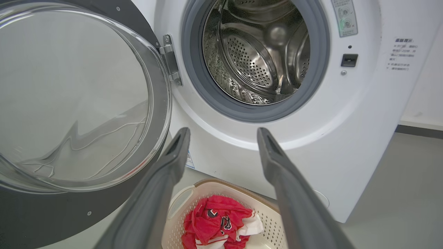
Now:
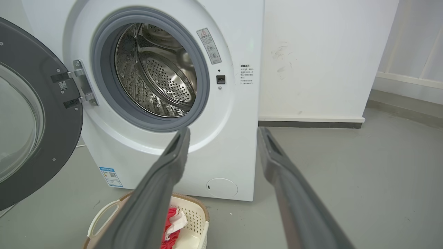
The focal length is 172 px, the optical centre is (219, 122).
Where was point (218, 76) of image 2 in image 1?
[345, 56]
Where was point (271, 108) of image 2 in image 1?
hidden
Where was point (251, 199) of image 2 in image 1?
[343, 220]
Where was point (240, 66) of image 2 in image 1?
[394, 41]
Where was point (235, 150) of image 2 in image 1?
[343, 159]
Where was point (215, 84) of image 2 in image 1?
[336, 67]
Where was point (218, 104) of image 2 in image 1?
[333, 96]
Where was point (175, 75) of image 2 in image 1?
[257, 56]
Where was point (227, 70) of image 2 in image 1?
[365, 46]
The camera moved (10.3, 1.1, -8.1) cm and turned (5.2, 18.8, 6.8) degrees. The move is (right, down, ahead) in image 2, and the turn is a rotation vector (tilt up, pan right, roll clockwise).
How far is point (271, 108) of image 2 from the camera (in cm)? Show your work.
In image 1: hidden, so can't triangulate
Estimated depth: about 107.0 cm
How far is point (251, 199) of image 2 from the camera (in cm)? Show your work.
In image 1: (343, 220)
Lens distortion: too large to triangulate
Estimated depth: about 62.8 cm
